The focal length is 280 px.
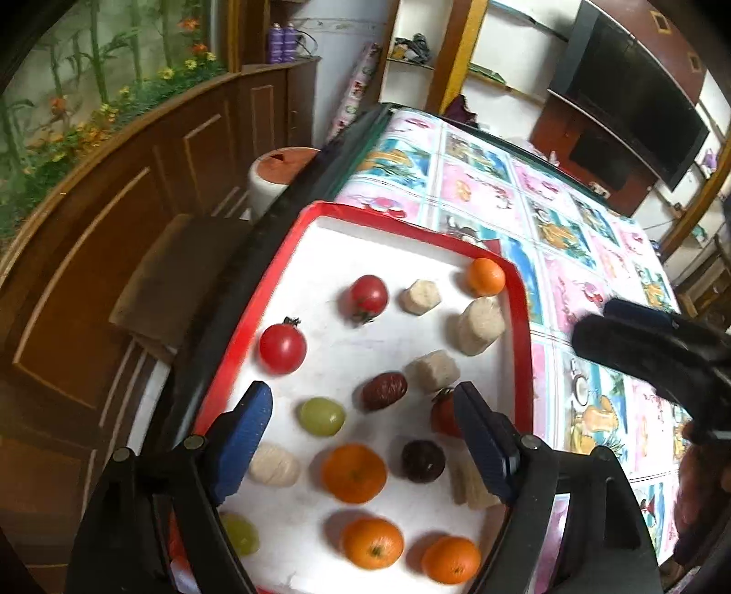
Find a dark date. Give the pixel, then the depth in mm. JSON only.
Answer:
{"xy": [385, 391], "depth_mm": 166}

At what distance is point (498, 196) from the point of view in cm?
35.6

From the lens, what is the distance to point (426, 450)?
5.74 inches

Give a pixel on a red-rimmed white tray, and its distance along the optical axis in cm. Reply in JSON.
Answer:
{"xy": [410, 230], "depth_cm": 23.7}

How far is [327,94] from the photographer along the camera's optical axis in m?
1.26

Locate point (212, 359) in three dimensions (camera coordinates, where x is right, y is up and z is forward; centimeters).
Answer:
(-10.7, -3.6, 17.9)

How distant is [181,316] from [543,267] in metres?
0.61

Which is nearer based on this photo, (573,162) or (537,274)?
(537,274)

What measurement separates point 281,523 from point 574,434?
24.4 centimetres

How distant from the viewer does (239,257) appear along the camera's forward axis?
0.781 feet

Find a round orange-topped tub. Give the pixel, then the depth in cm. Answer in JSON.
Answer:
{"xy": [279, 169], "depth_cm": 68.1}

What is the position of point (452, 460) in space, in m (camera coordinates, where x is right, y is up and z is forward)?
(0.060, -0.101, 0.162)

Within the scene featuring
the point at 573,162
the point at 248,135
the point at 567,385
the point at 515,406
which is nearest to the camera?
the point at 515,406

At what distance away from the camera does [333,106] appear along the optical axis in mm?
1330

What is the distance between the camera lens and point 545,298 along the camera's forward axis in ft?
0.85

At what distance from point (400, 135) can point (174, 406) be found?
18.09 inches

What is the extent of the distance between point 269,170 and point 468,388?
0.77 meters

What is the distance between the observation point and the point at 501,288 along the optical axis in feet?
0.74

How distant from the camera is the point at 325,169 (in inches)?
12.48

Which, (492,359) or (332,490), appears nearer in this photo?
(332,490)
